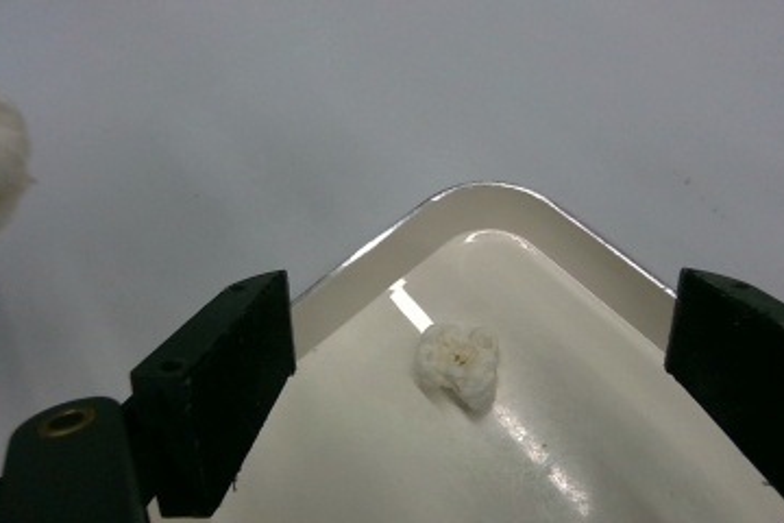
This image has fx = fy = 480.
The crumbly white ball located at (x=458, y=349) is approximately 0.9 in in width.
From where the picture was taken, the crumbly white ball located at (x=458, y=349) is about 5.3 in away.
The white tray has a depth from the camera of 5.1 in.
